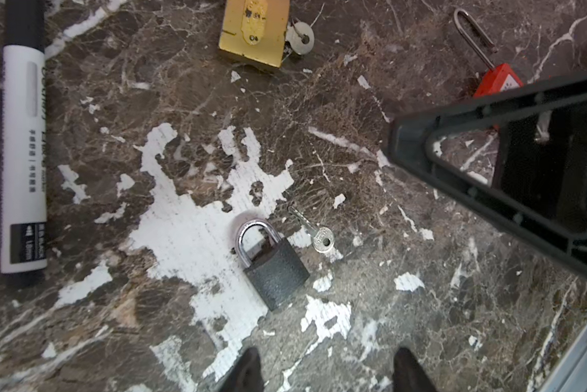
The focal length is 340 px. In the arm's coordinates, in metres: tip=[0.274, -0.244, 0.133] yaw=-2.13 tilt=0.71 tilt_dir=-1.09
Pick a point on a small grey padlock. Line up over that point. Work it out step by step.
Small grey padlock: pixel (274, 265)
Where the gripper would land: (237, 289)
Offset right in the image ≈ 0.019 m
Offset up in the image ≈ 0.013 m
Image right, in the arm's axes = (cos(yaw), sin(yaw)) = (cos(-2.13), sin(-2.13)) = (-0.531, -0.848)
Image up, in the arm's axes = (-sin(yaw), cos(yaw)) = (0.848, -0.531)
Move = offset right · image right + offset up · image up = 0.019 · (-0.531, -0.848) + 0.013 · (0.848, -0.531) = (0.001, -0.023) m
Target = tip + move = (0.274, -0.244) + (0.001, -0.023) = (0.275, -0.267) m
Length of the move = √(0.001² + (-0.023)²) = 0.023 m
Lined up before moving (within 0.02 m)? 0.023 ≥ 0.02, so no
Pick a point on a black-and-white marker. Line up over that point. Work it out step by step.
Black-and-white marker: pixel (22, 121)
Where the gripper would land: (237, 289)
Offset right in the image ≈ -0.105 m
Offset up in the image ≈ 0.082 m
Image right, in the arm's axes = (cos(yaw), sin(yaw)) = (cos(-2.13), sin(-2.13)) = (-0.531, -0.848)
Image up, in the arm's axes = (-sin(yaw), cos(yaw)) = (0.848, -0.531)
Move = offset right · image right + offset up · image up = -0.105 · (-0.531, -0.848) + 0.082 · (0.848, -0.531) = (0.125, 0.045) m
Target = tip + move = (0.274, -0.244) + (0.125, 0.045) = (0.399, -0.199) m
Length of the move = √(0.125² + 0.045²) = 0.133 m
Lined up before moving (within 0.02 m)? 0.133 ≥ 0.02, so no
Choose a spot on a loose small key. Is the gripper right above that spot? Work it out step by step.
Loose small key: pixel (315, 232)
Where the gripper would land: (237, 289)
Offset right in the image ≈ 0.050 m
Offset up in the image ≈ 0.031 m
Image right, in the arm's axes = (cos(yaw), sin(yaw)) = (cos(-2.13), sin(-2.13)) = (-0.531, -0.848)
Image up, in the arm's axes = (-sin(yaw), cos(yaw)) = (0.848, -0.531)
Move = offset right · image right + offset up · image up = 0.050 · (-0.531, -0.848) + 0.031 · (0.848, -0.531) = (0.000, -0.059) m
Target = tip + move = (0.274, -0.244) + (0.000, -0.059) = (0.274, -0.303) m
Length of the move = √(0.000² + (-0.059)²) = 0.059 m
Lined up (within 0.02 m)? 0.059 ≥ 0.02, so no
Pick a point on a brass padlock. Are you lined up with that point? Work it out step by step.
Brass padlock: pixel (253, 21)
Where the gripper would land: (237, 289)
Offset right in the image ≈ 0.001 m
Offset up in the image ≈ 0.151 m
Image right, in the arm's axes = (cos(yaw), sin(yaw)) = (cos(-2.13), sin(-2.13)) = (-0.531, -0.848)
Image up, in the arm's axes = (-sin(yaw), cos(yaw)) = (0.848, -0.531)
Move = offset right · image right + offset up · image up = 0.001 · (-0.531, -0.848) + 0.151 · (0.848, -0.531) = (0.128, -0.081) m
Target = tip + move = (0.274, -0.244) + (0.128, -0.081) = (0.402, -0.325) m
Length of the move = √(0.128² + (-0.081)²) = 0.151 m
Lined up (within 0.02 m)? 0.151 ≥ 0.02, so no
